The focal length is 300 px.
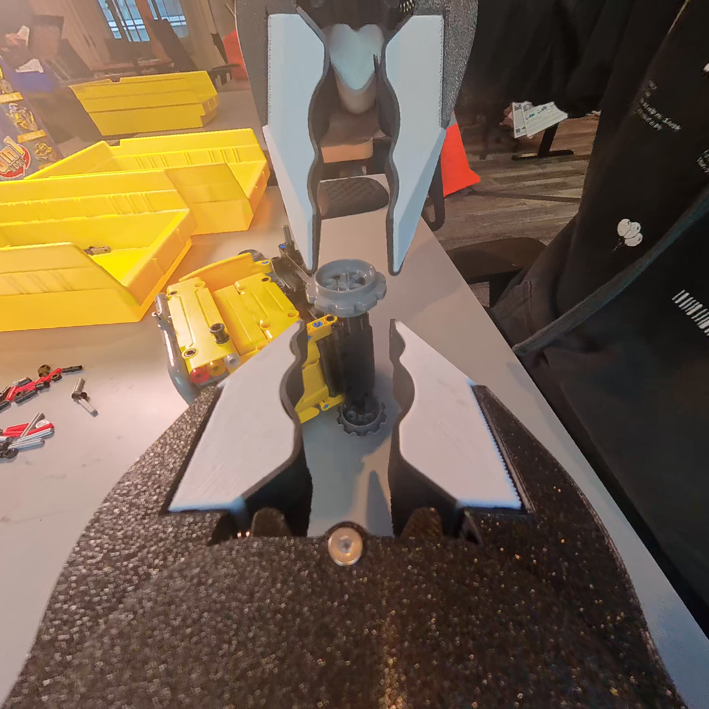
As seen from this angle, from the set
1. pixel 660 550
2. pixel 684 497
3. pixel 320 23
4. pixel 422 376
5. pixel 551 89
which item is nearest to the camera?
pixel 422 376

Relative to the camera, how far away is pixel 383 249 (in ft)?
1.41

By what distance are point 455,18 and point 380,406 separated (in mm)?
203

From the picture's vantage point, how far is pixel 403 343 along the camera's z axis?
0.387 feet

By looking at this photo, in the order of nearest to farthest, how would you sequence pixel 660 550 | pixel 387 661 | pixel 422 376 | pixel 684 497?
pixel 387 661 → pixel 422 376 → pixel 684 497 → pixel 660 550

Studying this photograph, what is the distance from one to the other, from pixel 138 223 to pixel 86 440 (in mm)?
348

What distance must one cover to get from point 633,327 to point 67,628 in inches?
10.27

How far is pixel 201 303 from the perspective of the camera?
0.587ft

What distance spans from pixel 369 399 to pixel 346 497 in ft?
0.22

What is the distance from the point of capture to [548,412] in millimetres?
236

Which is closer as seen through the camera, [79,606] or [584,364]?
[79,606]

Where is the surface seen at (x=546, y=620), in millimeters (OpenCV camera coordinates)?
(28, 39, 44)

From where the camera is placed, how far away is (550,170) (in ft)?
8.26

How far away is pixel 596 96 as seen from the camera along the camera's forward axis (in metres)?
0.28

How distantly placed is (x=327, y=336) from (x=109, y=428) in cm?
21.7

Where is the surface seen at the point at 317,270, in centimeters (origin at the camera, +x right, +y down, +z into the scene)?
(-1.8, -4.2, 15.1)

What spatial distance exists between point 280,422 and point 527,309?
0.899ft

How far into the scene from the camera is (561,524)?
0.195 ft

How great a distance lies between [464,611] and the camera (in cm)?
4.5

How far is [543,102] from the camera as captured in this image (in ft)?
0.99

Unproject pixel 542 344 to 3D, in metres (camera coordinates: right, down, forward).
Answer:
(0.150, -0.008, 0.241)

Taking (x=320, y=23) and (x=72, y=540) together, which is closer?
(x=320, y=23)
